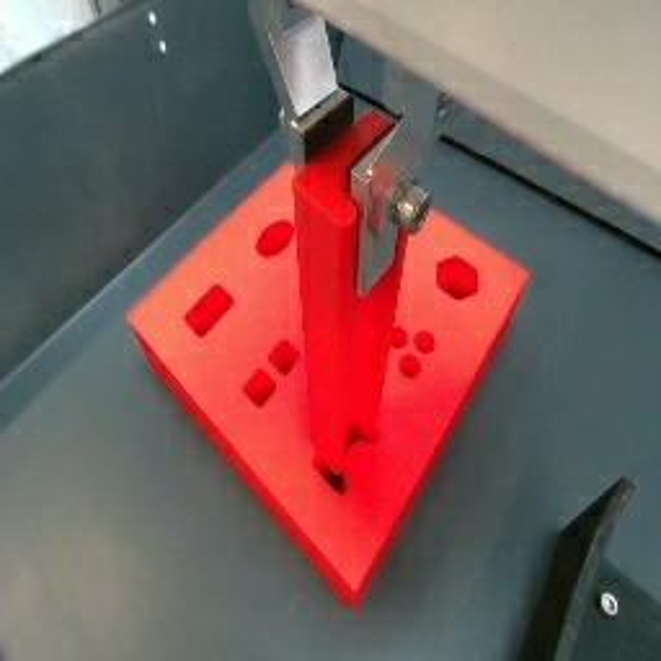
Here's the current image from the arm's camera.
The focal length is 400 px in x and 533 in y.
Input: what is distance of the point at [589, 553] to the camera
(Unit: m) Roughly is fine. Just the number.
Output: 0.21
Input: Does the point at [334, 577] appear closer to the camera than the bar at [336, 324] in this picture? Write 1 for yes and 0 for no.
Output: 0
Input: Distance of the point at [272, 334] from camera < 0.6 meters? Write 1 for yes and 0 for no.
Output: 1
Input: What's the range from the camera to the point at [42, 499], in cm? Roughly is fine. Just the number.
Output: 30
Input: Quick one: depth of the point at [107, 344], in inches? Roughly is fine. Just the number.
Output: 14
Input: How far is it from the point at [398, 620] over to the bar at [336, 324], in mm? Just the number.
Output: 180
